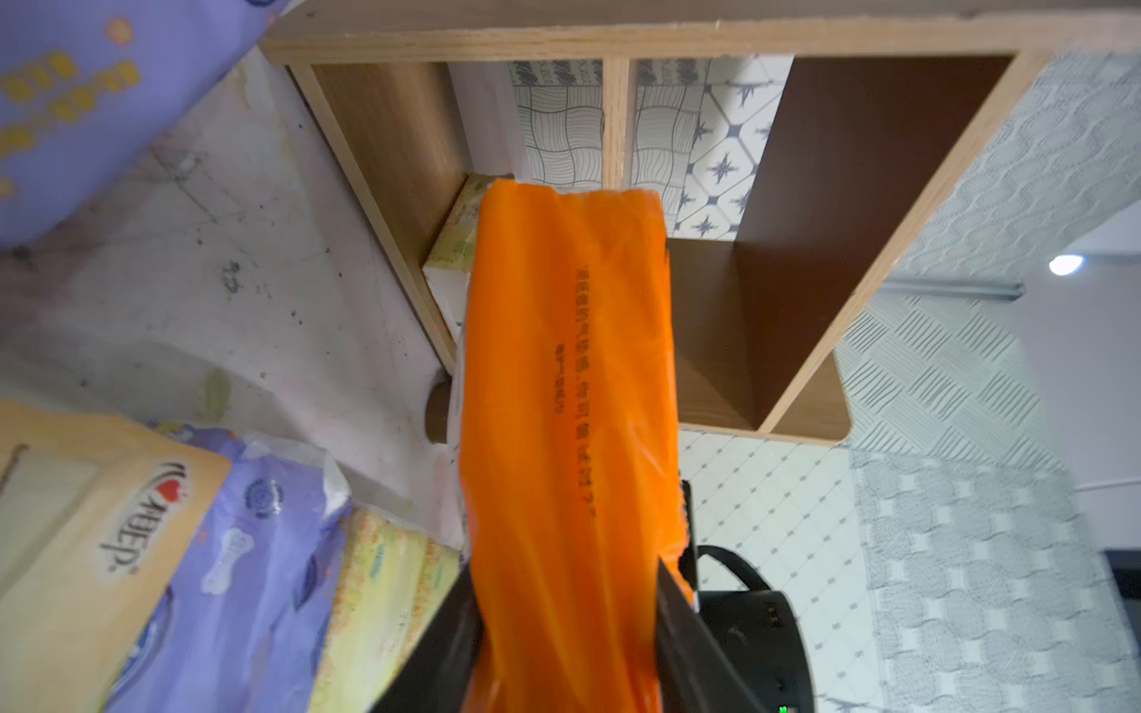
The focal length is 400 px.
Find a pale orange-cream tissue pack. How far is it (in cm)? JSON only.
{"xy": [109, 494], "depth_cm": 10.4}
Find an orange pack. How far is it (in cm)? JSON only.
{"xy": [568, 434], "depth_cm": 8.6}
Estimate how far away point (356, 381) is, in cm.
27.7
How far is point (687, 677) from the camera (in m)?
0.06
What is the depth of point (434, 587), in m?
0.31
